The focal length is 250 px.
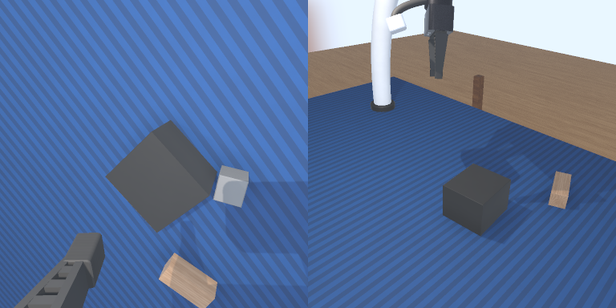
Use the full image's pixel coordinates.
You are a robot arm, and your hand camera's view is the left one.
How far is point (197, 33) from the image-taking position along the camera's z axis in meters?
0.33

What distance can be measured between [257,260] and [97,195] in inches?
12.13

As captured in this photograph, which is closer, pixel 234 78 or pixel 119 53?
pixel 234 78

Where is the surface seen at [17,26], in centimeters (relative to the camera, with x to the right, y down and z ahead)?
(-22.3, -21.0, 42.9)

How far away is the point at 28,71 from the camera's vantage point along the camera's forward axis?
0.45 m

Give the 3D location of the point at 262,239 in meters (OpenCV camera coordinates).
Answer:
(0.177, 0.139, 0.388)

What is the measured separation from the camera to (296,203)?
0.35m

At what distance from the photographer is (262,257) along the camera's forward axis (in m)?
0.40

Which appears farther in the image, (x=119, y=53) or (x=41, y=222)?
(x=41, y=222)

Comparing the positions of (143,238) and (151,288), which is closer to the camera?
(143,238)

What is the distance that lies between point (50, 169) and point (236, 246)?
37.6 centimetres

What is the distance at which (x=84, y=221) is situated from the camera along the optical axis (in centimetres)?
51.4

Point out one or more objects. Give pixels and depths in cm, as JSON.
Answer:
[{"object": "box", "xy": [163, 176], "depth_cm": 32.2}, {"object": "block", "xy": [231, 186], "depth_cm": 33.7}]

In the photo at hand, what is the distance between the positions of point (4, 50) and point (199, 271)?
52.5 centimetres

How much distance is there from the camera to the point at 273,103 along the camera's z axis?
32.3 cm

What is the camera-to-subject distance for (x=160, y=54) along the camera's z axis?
35.9cm

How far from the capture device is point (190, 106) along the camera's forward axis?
0.36 meters

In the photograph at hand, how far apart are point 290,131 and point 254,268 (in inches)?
9.54
